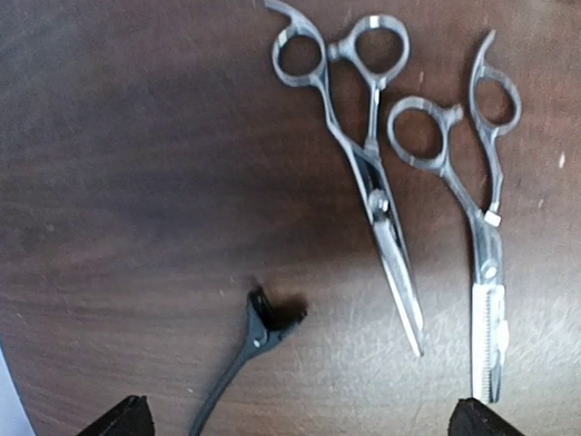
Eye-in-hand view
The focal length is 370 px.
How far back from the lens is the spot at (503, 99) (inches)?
5.3 in
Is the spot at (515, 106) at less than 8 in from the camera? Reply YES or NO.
YES
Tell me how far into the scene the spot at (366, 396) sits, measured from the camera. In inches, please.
6.5 in
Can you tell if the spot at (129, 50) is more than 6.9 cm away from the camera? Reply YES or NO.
YES
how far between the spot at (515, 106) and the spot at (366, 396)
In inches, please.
5.8 in
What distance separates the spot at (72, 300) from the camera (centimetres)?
19.4 cm
